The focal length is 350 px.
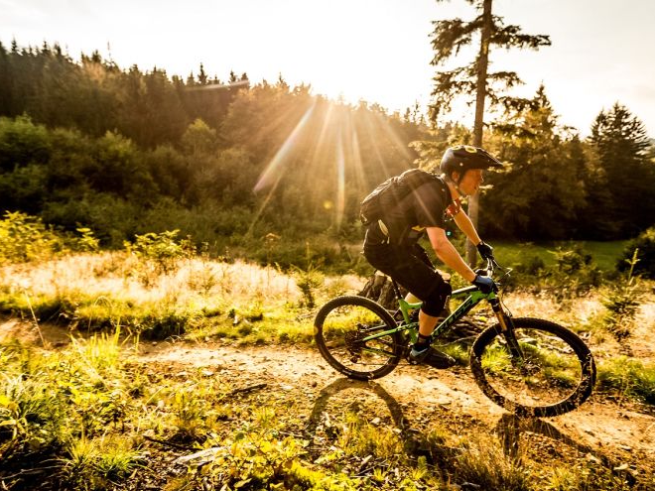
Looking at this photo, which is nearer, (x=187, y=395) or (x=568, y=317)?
(x=187, y=395)

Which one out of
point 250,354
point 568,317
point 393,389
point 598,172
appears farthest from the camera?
point 598,172

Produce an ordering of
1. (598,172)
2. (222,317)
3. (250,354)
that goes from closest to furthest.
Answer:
(250,354), (222,317), (598,172)

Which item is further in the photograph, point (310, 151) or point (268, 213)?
point (310, 151)

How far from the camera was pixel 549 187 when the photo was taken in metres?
35.4

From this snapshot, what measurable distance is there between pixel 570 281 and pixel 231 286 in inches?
558

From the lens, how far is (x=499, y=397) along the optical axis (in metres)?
4.18

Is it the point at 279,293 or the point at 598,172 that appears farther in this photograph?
the point at 598,172

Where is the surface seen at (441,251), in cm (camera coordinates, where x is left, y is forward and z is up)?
(-117, 366, -6)

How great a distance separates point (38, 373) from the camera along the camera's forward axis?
134 inches

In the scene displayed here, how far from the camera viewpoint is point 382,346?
190 inches

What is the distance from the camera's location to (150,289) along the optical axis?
323 inches

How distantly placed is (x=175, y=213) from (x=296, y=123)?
21524 millimetres

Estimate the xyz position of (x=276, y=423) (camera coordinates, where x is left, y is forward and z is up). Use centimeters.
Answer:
(54, 366, -185)

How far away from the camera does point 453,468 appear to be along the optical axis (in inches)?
127

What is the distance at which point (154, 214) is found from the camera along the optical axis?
26730 millimetres

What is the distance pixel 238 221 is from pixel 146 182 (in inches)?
390

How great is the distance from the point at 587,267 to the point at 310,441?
58.2 feet

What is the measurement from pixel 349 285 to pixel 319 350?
7.25 metres

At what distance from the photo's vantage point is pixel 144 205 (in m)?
29.0

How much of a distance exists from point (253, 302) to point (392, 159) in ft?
132

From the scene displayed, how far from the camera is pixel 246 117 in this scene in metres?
42.3

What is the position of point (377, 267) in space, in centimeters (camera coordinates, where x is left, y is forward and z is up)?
(-61, 436, -27)
